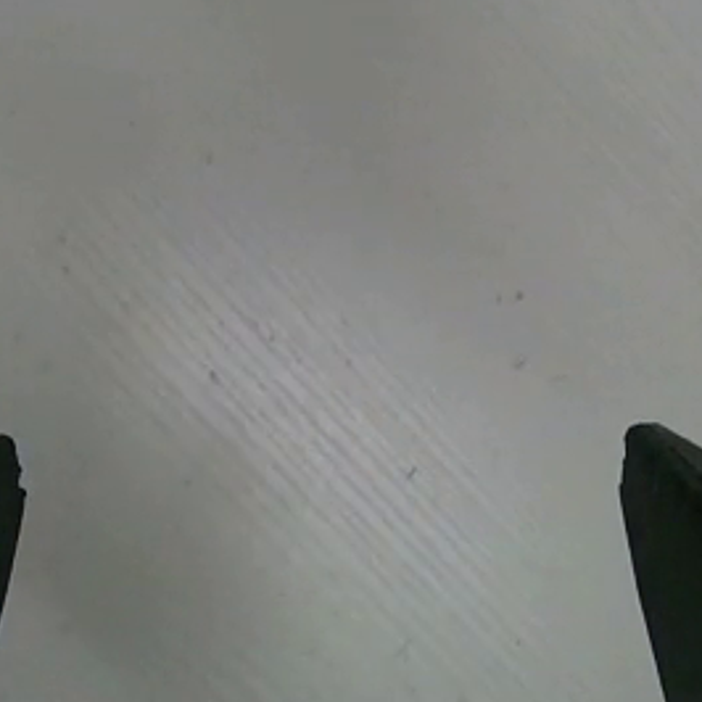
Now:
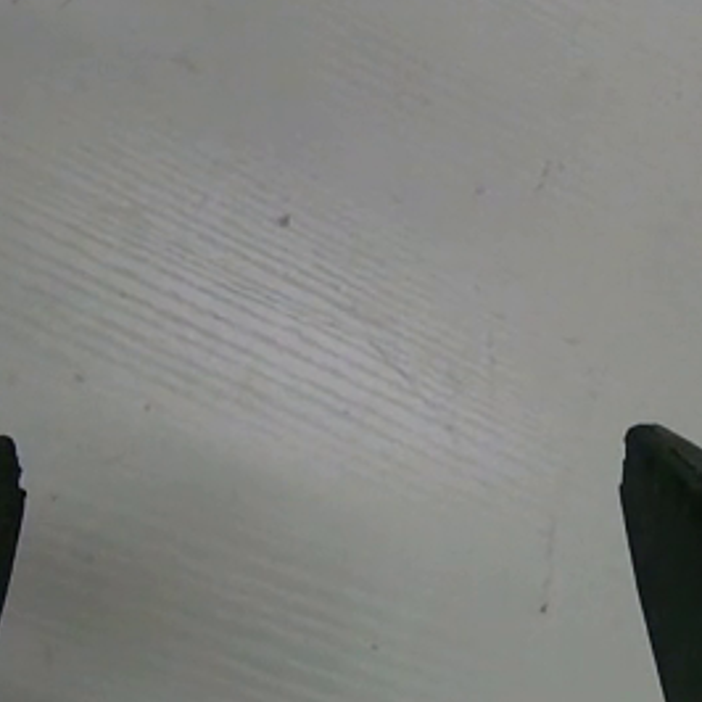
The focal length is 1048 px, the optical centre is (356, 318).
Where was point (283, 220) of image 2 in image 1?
hidden
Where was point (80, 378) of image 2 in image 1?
out of view
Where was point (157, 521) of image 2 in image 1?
out of view
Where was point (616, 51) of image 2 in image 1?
out of view
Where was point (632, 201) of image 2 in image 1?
out of view
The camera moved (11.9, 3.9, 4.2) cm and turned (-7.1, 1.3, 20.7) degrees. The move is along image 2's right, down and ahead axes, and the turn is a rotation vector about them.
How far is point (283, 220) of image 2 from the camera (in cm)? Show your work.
Same point in image 1: hidden, so can't triangulate
Depth by eye ≈ 26.7 cm
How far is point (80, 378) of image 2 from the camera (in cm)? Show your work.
Same point in image 1: out of view, so can't triangulate
Depth by eye ≈ 25.0 cm
